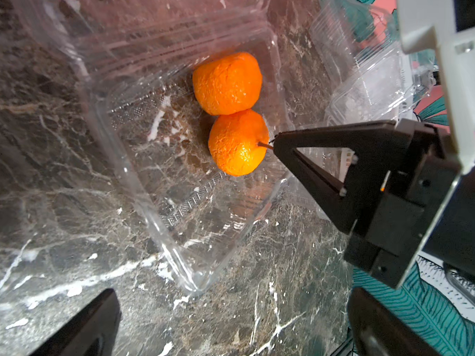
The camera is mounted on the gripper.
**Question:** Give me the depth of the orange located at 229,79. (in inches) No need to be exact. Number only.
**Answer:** 7

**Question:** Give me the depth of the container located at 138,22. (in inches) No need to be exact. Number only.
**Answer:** 7

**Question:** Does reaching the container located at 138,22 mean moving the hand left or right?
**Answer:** left

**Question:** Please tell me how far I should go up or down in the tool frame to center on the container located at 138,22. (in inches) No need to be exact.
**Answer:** 4 up

